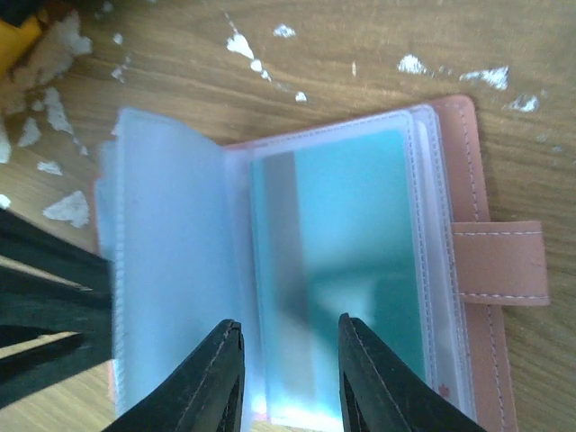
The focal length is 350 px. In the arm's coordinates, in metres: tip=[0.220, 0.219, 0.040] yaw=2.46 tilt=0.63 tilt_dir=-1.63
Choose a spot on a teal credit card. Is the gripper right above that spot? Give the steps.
Teal credit card: pixel (335, 254)
Going straight down, the gripper lands at: (312, 322)
Gap right in the image ≈ 0.008 m
Gap up in the image ≈ 0.022 m
Image right, in the arm's axes = (cos(yaw), sin(yaw)) = (cos(2.46), sin(2.46)) = (-0.777, 0.630)
Image up, in the arm's axes = (-sin(yaw), cos(yaw)) = (-0.630, -0.777)
Move = gap right × image right + gap up × image up = 0.008 × (-0.777, 0.630) + 0.022 × (-0.630, -0.777) = (-0.020, -0.012) m
New position = tip + move = (0.220, 0.219) + (-0.020, -0.012) = (0.200, 0.207) m
Length of the move = √((-0.020)² + (-0.012)²) = 0.023 m
Lined up (within 0.02 m)? 0.023 ≥ 0.02, so no
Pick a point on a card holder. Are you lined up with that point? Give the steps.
Card holder: pixel (194, 213)
Going straight down, the gripper lands at: (312, 322)
Gap right in the image ≈ -0.033 m
Gap up in the image ≈ 0.035 m
Image right, in the arm's axes = (cos(yaw), sin(yaw)) = (cos(2.46), sin(2.46)) = (-0.777, 0.630)
Image up, in the arm's axes = (-sin(yaw), cos(yaw)) = (-0.630, -0.777)
Move = gap right × image right + gap up × image up = -0.033 × (-0.777, 0.630) + 0.035 × (-0.630, -0.777) = (0.004, -0.048) m
New position = tip + move = (0.220, 0.219) + (0.004, -0.048) = (0.224, 0.171) m
Length of the move = √(0.004² + (-0.048)²) = 0.048 m
Lined up (within 0.02 m)? 0.048 ≥ 0.02, so no
